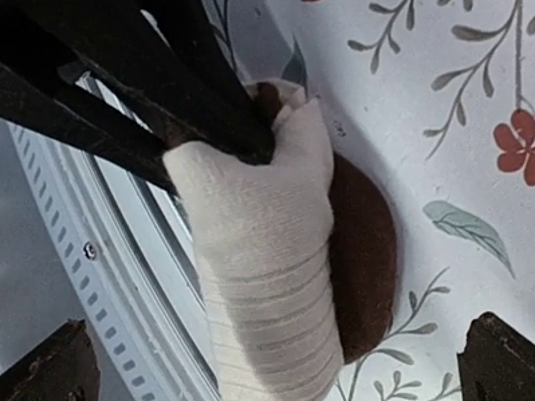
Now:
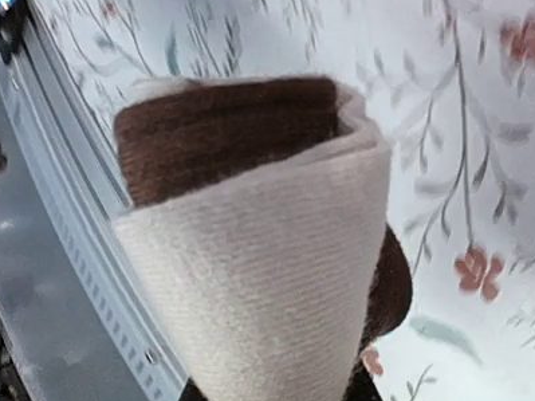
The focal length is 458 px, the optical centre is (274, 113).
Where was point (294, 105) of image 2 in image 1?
moved
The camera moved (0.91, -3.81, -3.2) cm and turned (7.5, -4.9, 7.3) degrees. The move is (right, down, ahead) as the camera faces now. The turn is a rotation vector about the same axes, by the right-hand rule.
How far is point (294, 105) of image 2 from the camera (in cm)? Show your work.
Match in image 1: it moved, so can't triangulate
Depth by eye ≈ 7.6 cm
